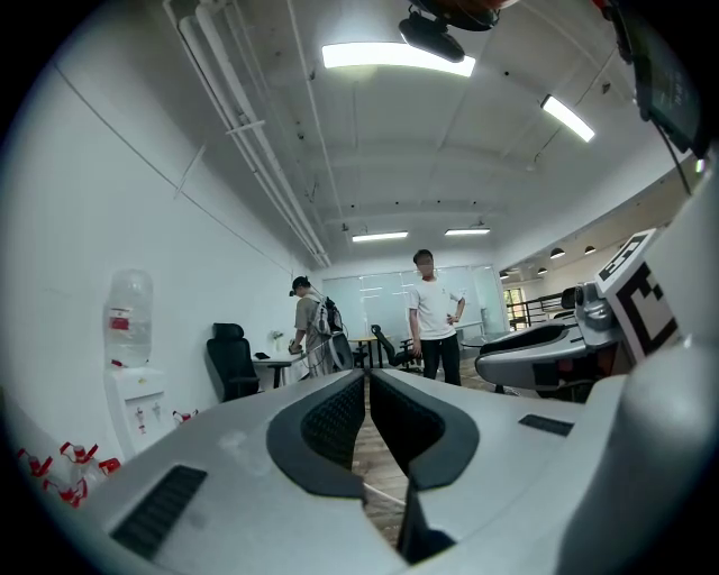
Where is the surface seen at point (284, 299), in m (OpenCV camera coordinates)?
(-1.337, 0.186, 2.727)

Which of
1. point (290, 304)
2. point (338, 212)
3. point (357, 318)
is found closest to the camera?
point (290, 304)

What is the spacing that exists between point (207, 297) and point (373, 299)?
3.604 metres

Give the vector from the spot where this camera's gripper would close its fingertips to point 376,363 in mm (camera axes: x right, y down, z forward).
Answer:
(306, 1711, 3678)

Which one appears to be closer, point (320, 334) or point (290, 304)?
point (320, 334)

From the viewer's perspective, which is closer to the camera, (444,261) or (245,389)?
(245,389)

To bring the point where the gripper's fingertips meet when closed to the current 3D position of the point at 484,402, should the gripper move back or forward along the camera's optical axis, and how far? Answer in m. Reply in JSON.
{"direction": "back", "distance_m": 0.057}

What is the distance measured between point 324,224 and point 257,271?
2.245 m

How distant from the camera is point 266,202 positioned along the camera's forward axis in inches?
90.70

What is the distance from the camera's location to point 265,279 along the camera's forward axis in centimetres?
219.8

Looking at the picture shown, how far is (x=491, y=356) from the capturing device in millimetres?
128

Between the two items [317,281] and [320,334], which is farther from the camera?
[317,281]

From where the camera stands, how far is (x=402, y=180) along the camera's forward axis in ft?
9.953

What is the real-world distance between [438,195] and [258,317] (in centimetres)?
427.1

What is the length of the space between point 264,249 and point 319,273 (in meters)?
2.351

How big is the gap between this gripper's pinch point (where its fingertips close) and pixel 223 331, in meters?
1.720

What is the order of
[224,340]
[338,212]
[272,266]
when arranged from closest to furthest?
1. [224,340]
2. [272,266]
3. [338,212]

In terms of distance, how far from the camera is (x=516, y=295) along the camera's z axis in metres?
4.239

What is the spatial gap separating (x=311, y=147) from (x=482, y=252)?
208.47 inches

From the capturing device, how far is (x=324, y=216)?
376.7 centimetres

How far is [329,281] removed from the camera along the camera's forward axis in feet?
14.782

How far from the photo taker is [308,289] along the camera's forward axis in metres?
2.014

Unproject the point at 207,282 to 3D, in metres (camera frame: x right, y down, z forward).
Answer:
(-1.357, -0.052, 1.168)

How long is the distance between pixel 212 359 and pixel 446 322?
6.696ft

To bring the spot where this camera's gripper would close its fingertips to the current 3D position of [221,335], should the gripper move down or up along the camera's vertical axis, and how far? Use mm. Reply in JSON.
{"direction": "down", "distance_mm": 359}

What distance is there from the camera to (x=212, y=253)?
1.246 metres

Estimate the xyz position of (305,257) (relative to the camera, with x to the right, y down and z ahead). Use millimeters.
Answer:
(-1440, -756, 4019)
